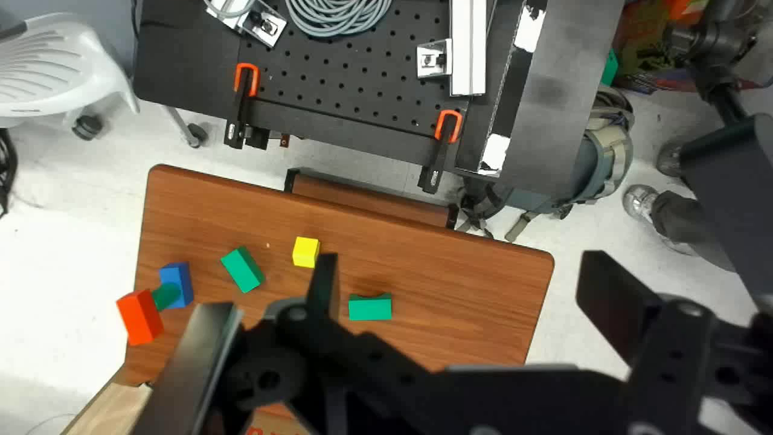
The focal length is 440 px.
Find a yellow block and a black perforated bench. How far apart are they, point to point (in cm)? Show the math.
Yellow block: pixel (305, 252), depth: about 59.9 cm
Black perforated bench: pixel (337, 79), depth: about 57.2 cm
Offset across the image: about 23.1 cm
Depth offset = 59.9 - 57.2 = 2.7 cm
Straight-line distance = sqrt(offset across the image^2 + depth offset^2) = sqrt(23.1^2 + 2.7^2) = 23.3 cm
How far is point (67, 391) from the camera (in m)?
1.56
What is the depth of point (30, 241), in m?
1.48
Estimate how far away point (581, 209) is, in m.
1.31
